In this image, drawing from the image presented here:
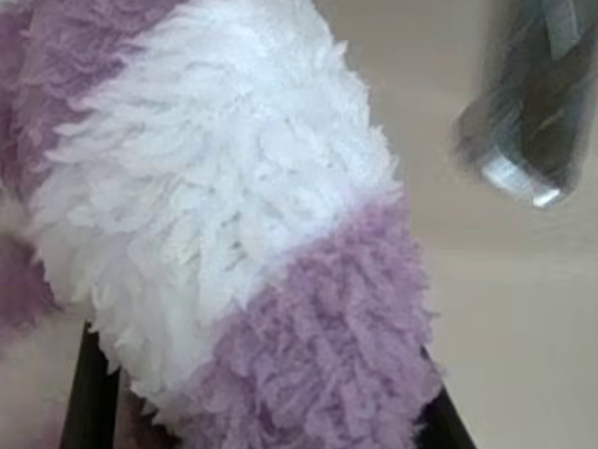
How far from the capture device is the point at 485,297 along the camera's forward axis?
0.592 meters

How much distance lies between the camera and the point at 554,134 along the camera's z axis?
29.9 centimetres

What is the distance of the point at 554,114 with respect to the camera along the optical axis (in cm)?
30.0

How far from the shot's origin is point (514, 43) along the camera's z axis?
0.296 m

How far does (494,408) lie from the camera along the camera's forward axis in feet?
1.940

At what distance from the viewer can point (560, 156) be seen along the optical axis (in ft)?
0.970

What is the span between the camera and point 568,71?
0.302 m

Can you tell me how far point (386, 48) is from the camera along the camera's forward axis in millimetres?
446
